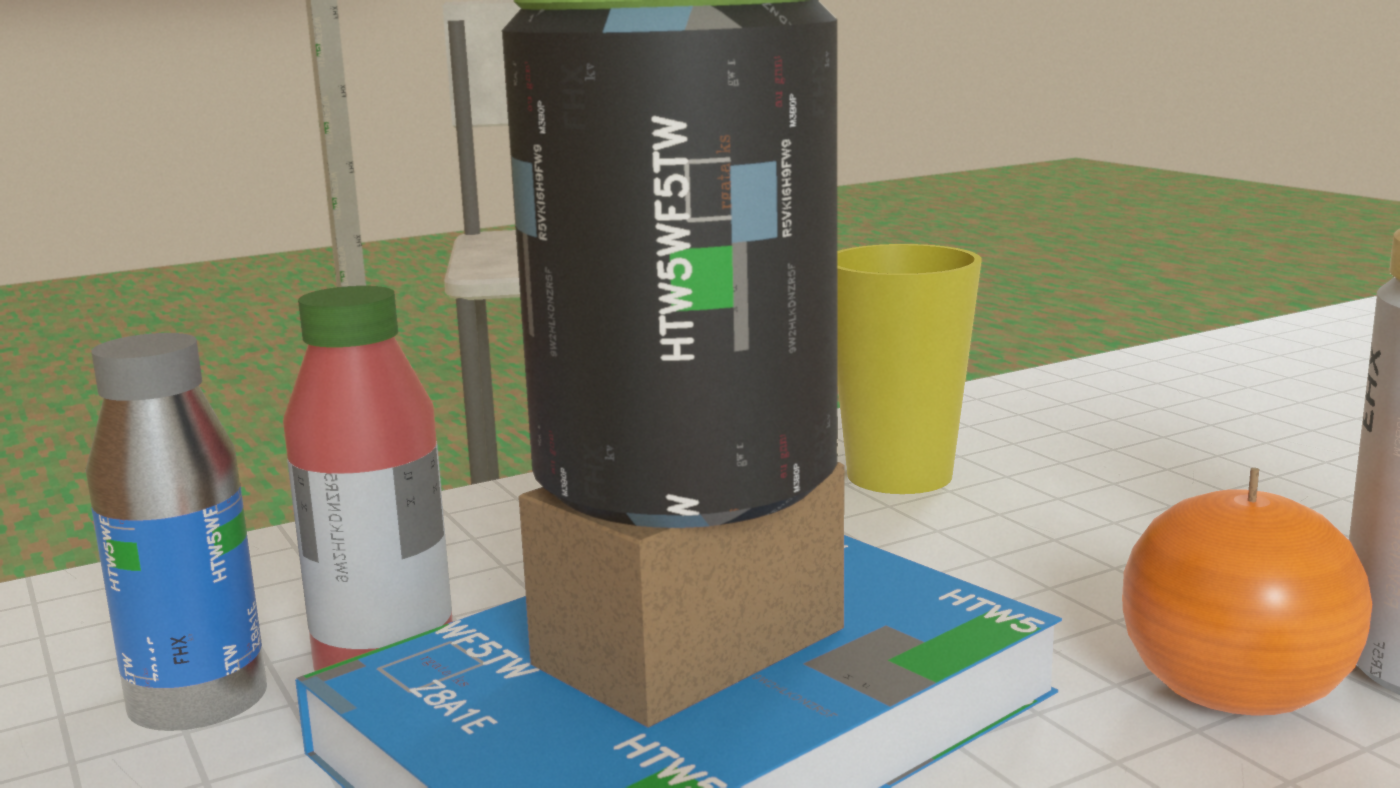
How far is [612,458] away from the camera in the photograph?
1.186 ft

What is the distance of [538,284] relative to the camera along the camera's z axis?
363 mm

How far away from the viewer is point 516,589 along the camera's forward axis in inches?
20.79

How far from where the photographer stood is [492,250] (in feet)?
7.444

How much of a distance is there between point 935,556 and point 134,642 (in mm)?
292

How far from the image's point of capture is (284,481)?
2588mm

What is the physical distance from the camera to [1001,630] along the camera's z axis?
0.427m

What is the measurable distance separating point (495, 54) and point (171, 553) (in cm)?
203.0

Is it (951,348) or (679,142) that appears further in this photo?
(951,348)

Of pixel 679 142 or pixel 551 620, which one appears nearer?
pixel 679 142

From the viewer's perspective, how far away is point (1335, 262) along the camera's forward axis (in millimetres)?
4142

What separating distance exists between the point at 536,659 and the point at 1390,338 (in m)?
0.271

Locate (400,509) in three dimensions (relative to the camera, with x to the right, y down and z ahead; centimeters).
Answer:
(-9.6, 3.7, 44.3)

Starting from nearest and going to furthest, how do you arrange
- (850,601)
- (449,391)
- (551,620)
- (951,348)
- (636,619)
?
(636,619) < (551,620) < (850,601) < (951,348) < (449,391)

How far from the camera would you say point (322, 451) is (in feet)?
1.421

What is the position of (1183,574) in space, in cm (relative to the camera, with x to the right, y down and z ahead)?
(14.1, 5.3, 40.5)

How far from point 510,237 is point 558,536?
203.4 cm

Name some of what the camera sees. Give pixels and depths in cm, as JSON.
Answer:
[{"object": "bottle", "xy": [172, 538], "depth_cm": 41.8}, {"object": "book", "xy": [763, 730], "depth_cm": 37.5}]
